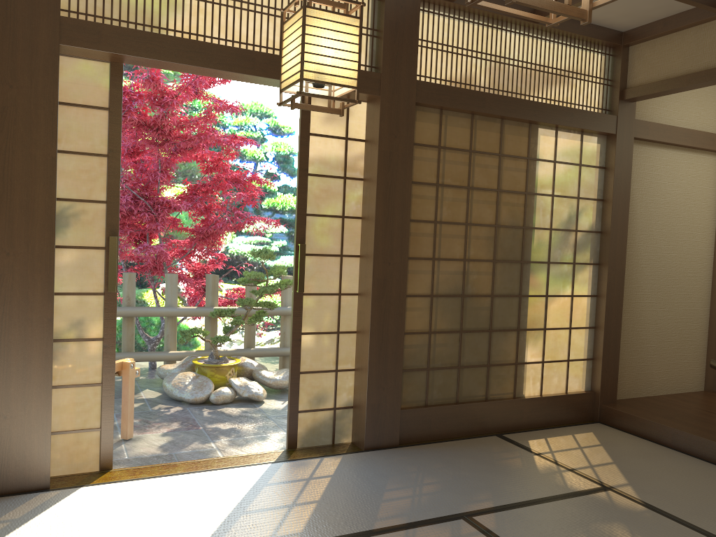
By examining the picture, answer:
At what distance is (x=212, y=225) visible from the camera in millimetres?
6850

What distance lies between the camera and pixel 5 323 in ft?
9.89

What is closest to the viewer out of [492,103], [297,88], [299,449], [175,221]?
[297,88]

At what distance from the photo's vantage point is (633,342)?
16.6ft

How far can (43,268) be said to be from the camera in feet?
10.1

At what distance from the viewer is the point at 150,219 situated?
631 cm

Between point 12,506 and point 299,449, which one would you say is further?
point 299,449

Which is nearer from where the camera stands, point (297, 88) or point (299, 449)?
point (297, 88)

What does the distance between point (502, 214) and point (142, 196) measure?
3.79 meters

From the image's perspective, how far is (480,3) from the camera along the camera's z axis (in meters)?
1.23

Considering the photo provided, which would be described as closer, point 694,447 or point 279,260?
point 694,447

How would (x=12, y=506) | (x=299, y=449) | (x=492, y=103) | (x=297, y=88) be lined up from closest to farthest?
(x=297, y=88) < (x=12, y=506) < (x=299, y=449) < (x=492, y=103)

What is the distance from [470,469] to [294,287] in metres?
1.52

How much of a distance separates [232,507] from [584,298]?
10.2 feet

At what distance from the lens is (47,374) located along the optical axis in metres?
3.11

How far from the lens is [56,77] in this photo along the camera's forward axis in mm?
3045

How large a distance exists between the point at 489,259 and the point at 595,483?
1.60m

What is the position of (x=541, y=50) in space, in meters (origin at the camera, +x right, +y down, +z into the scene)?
(1.32, -1.57, 4.47)

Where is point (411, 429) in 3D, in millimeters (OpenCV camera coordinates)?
(357, 1074, 4133)

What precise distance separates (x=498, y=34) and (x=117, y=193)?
275 cm

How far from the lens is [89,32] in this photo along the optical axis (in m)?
3.10

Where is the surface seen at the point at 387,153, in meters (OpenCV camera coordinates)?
(0.18, -0.72, 3.87)

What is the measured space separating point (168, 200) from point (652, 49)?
443cm
